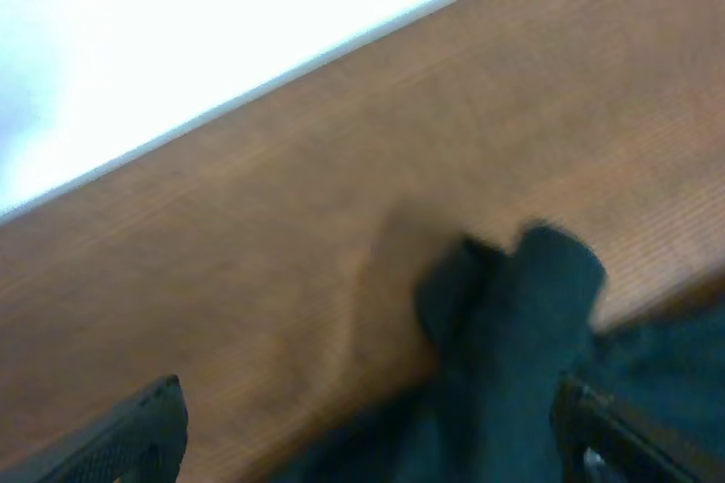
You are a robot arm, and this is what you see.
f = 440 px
Fingertips: closer than 20 centimetres to the dark cloth at 702,369?
yes
